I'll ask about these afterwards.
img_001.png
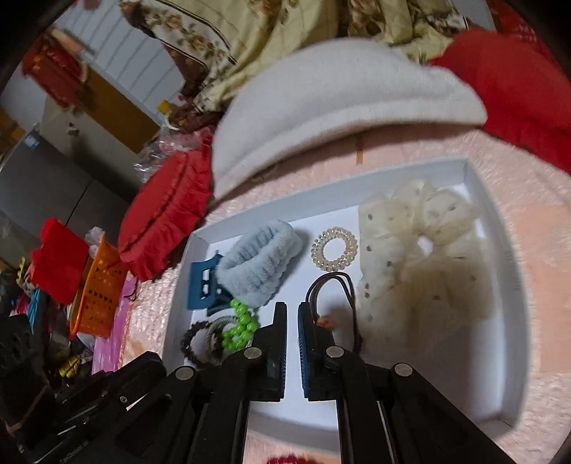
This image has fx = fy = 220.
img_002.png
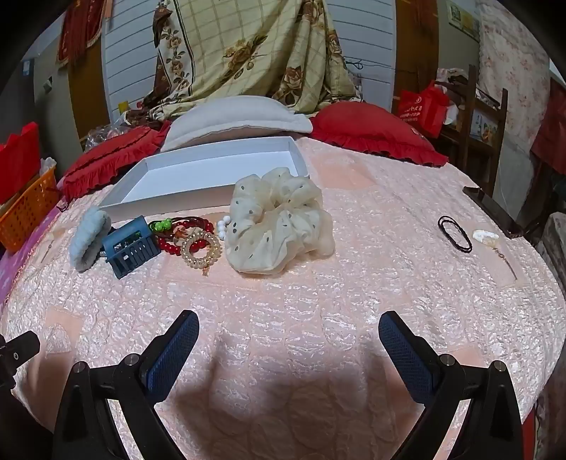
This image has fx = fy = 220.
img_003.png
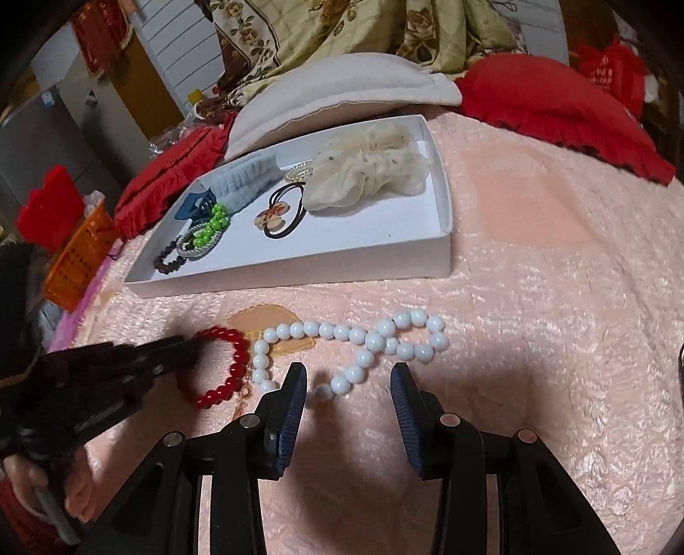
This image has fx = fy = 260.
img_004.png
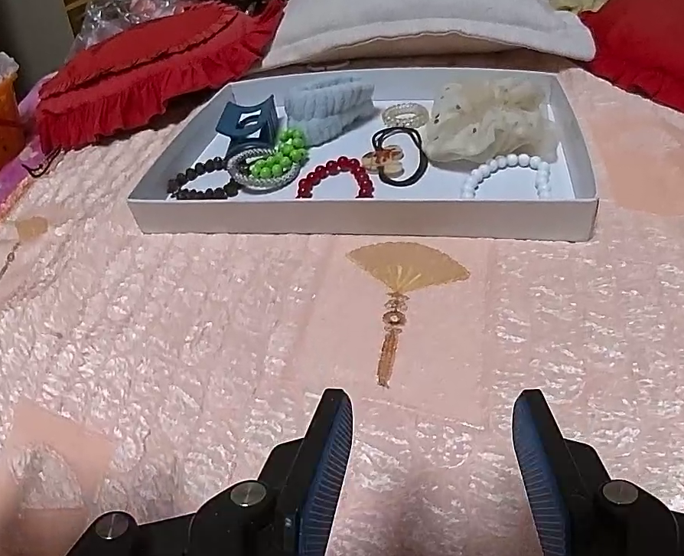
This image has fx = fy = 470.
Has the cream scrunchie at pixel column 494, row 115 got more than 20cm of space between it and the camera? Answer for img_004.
Yes.
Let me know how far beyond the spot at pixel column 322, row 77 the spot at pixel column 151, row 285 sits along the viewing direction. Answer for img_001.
18cm.
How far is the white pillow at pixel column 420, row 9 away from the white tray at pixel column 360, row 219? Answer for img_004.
31cm.
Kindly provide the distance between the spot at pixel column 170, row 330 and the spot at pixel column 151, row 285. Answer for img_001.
18cm.
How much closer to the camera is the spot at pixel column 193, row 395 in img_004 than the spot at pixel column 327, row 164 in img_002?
12cm.
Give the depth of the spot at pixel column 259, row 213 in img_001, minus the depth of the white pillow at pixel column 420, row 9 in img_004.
-21cm.
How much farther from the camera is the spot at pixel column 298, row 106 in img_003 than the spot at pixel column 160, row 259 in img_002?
12cm.
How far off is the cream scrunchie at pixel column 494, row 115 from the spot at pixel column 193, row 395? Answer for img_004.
28cm.
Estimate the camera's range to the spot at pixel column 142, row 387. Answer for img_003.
10cm.
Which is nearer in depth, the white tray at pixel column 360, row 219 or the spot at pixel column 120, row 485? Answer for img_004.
The spot at pixel column 120, row 485.
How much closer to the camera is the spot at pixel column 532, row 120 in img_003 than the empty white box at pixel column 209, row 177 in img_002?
12cm.
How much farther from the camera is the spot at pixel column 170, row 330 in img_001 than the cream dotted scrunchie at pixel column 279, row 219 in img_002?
4cm.
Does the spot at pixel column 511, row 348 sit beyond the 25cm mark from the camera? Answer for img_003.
No.
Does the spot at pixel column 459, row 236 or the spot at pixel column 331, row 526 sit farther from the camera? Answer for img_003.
The spot at pixel column 459, row 236.
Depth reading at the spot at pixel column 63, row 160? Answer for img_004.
50cm.
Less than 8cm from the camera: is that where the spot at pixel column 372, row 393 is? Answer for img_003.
No.
